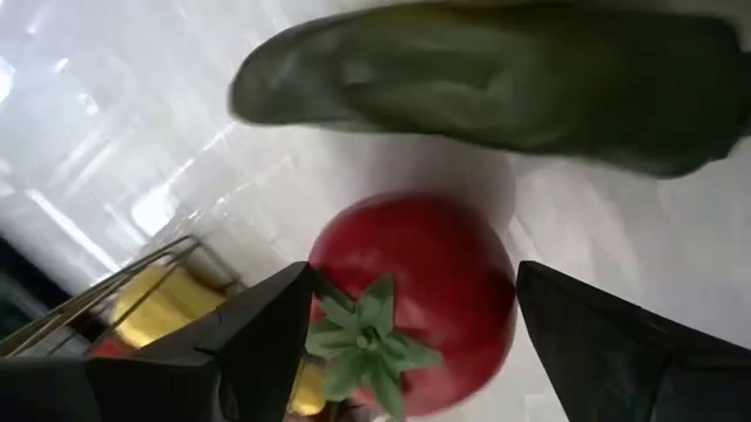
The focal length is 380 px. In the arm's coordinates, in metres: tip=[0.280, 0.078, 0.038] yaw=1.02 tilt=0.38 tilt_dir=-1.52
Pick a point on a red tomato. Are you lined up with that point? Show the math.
Red tomato: pixel (417, 294)
Where the gripper would land: (414, 280)
Offset right in the picture: about 0.004 m
Offset up in the picture: about 0.007 m (measured parallel to the ground, though from here the point appears below the landing spot)
Picture right, in the arm's axes = (cos(yaw), sin(yaw)) = (cos(1.02), sin(1.02)) = (0.523, 0.852)
Picture up, in the arm's axes = (-sin(yaw), cos(yaw)) = (-0.852, 0.523)
Move = offset right * picture right + offset up * picture up = 0.004 * (0.523, 0.852) + 0.007 * (-0.852, 0.523) = (-0.004, 0.007) m
Goal = tip + move = (0.280, 0.078) + (-0.004, 0.007) = (0.276, 0.085) m
Length of the move = sqrt((-0.004)^2 + 0.007^2) = 0.008 m
Lined up (within 0.02 m)? 0.008 < 0.02, so yes
